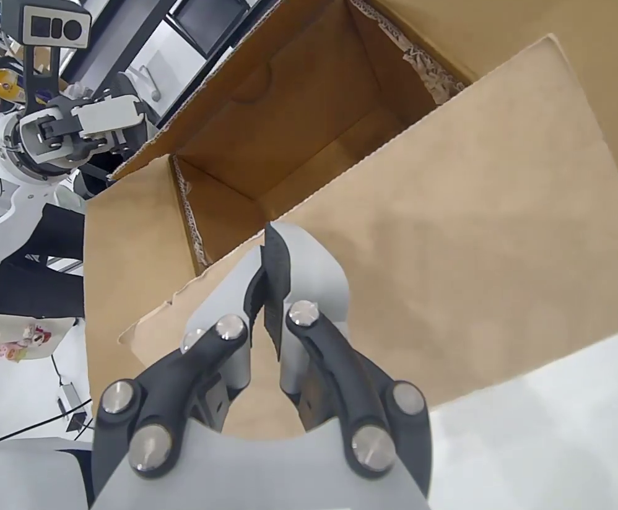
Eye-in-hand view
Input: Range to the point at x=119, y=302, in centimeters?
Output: approx. 25.6 cm
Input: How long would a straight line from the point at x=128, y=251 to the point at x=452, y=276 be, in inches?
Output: approx. 10.8 in
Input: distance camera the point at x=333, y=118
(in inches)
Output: approx. 14.2 in
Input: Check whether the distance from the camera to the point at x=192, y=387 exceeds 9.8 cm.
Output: nope
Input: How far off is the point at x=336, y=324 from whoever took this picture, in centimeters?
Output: approx. 9.3 cm
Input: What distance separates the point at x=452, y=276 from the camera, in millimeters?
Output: approx. 145 mm
